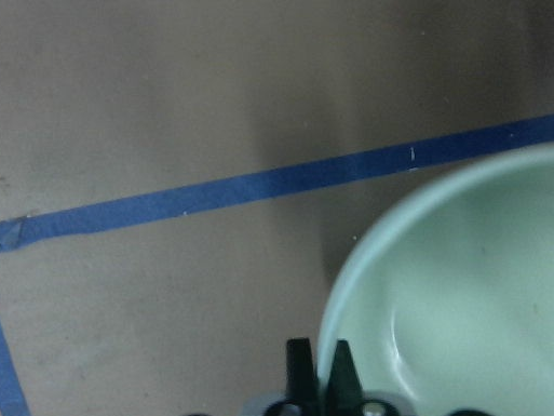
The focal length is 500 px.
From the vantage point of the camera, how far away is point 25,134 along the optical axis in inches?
6.39

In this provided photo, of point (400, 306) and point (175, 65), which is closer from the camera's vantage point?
point (175, 65)

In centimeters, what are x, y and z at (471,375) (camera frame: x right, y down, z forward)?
(7.2, 6.2, 18.8)

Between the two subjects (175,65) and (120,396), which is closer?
(175,65)

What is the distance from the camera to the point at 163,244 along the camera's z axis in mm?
177

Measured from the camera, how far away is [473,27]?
16.9 centimetres

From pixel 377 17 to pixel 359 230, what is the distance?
0.243 feet

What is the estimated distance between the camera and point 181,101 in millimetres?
165

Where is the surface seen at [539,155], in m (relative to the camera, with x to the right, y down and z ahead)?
(0.086, -0.017, 0.163)

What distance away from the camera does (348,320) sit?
0.175m

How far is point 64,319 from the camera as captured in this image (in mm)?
181

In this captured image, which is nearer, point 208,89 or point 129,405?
point 208,89

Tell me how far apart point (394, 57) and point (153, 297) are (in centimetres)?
11.9

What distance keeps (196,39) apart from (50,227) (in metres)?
0.080

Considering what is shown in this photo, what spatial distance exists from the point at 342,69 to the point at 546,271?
4.00 inches

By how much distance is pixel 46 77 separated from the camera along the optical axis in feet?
0.520

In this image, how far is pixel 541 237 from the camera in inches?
6.87

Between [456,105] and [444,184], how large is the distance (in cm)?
2.9

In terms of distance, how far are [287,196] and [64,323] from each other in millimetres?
92

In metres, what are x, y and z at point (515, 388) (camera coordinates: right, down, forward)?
(0.088, 0.066, 0.186)

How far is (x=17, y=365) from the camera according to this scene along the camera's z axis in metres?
0.184
